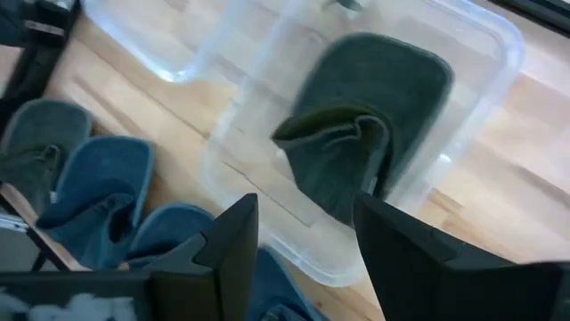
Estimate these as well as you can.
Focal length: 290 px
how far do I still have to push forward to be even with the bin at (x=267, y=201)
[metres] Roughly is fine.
Approximately 0.28 metres.
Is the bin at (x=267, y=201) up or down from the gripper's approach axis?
Down.
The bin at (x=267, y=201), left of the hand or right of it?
Left.
